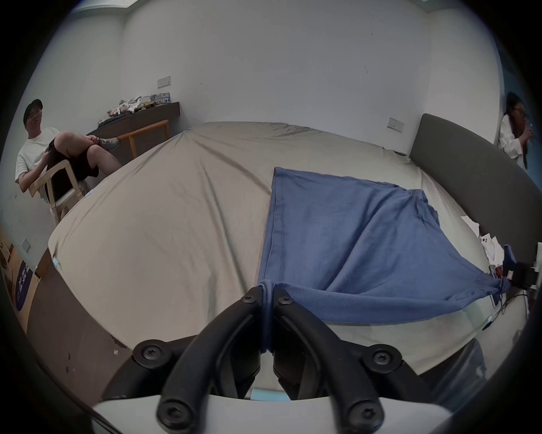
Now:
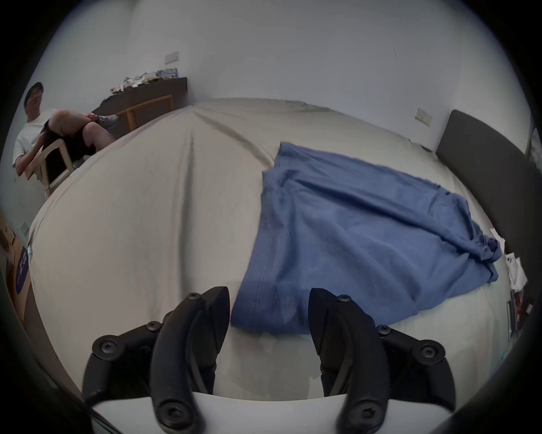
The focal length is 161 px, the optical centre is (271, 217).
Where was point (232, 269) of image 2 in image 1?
[256, 248]
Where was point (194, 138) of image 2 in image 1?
[205, 168]
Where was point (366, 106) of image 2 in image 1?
[342, 121]
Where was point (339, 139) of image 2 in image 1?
[316, 160]
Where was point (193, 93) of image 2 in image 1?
[185, 116]
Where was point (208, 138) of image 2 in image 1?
[217, 168]
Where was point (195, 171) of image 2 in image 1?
[217, 195]
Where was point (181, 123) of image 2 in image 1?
[187, 152]
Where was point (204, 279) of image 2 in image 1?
[242, 254]
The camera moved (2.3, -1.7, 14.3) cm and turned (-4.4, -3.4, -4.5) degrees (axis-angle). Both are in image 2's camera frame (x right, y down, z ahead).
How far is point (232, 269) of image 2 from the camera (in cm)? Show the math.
In image 1: (256, 248)
Lens distortion: small
Without the rotation = (256, 248) rotated by (4.4, 3.4, 4.5) degrees = (264, 234)
Parallax in y = 234 - 269 = -35 px
Pixels from centre = 234 - 217 = 17 px
Depth = (focal length * move down - pixels from centre * move ahead) / parallax = (161 * (-1.7) - 17 * 14.3) / (-35) = (-273.7 - 243.1) / (-35) = -516.8 / (-35) = 14.8 cm
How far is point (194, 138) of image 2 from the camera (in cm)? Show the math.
In image 1: (205, 168)
Lens distortion: too large to triangulate
Estimated depth: about 35.4 cm
